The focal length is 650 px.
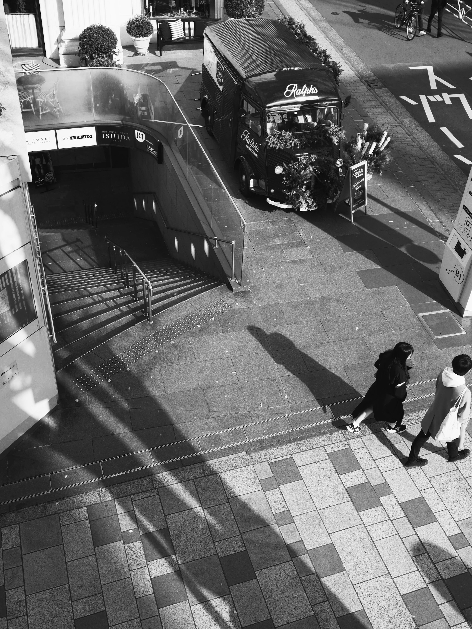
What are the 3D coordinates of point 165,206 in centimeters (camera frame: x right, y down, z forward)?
(-163, -251, 1505)

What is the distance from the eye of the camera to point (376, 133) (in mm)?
12157

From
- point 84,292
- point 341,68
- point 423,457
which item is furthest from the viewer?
point 341,68

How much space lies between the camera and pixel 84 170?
19107 millimetres

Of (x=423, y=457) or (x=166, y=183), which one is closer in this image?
(x=423, y=457)

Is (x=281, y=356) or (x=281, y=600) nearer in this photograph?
(x=281, y=600)

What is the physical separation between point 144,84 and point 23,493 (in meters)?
9.62

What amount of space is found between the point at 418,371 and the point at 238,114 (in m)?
6.19

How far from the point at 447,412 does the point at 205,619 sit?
3460 millimetres

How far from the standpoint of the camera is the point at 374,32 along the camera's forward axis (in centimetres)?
1975

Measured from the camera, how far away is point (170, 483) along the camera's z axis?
25.6 ft

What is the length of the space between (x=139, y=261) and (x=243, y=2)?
28.0 feet

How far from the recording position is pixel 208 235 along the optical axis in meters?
11.5

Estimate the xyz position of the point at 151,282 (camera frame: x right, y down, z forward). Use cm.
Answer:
(-152, -58, 1165)

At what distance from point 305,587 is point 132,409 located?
311cm

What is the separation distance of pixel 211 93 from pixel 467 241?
22.5ft

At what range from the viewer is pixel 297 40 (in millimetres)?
13501

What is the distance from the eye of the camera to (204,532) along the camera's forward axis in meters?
7.31

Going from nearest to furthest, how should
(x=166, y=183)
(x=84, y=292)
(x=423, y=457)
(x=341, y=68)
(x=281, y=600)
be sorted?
(x=281, y=600)
(x=423, y=457)
(x=84, y=292)
(x=166, y=183)
(x=341, y=68)

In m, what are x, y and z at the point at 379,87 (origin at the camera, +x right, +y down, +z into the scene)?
(3.79, -5.99, 16.92)

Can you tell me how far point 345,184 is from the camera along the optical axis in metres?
11.8

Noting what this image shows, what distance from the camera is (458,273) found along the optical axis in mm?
10286

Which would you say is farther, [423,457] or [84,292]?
[84,292]
